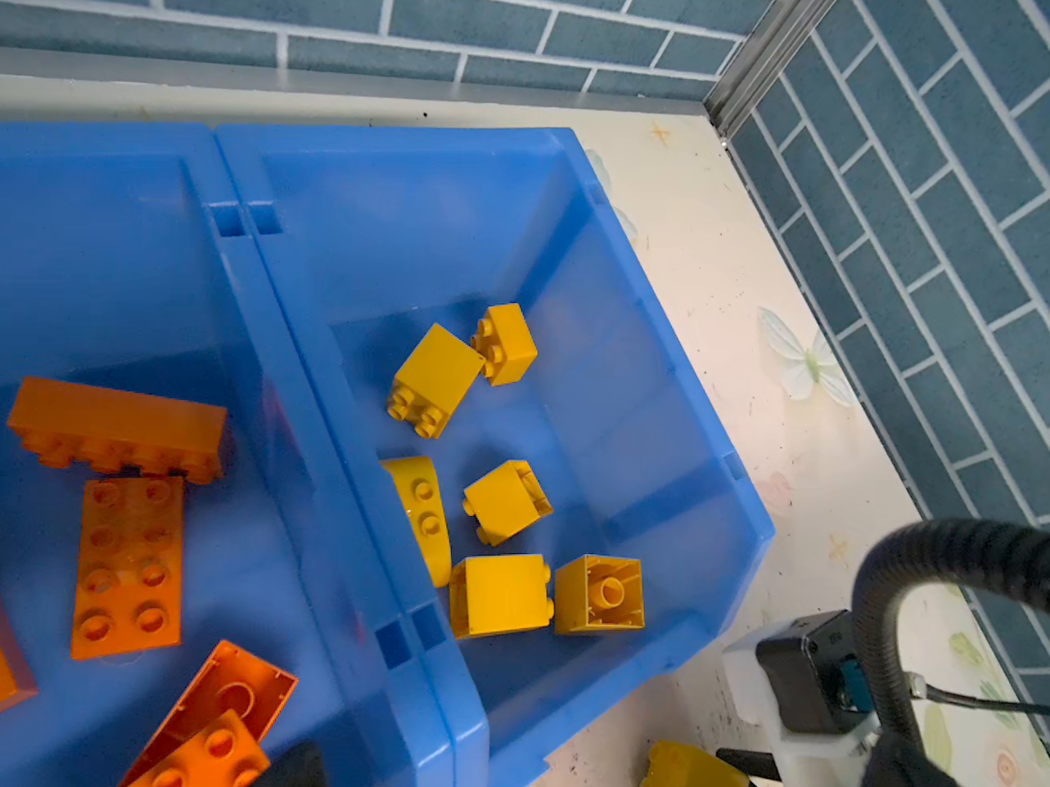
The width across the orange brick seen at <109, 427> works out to 1.2 inches.
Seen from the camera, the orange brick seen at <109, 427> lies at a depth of 8.2 inches.
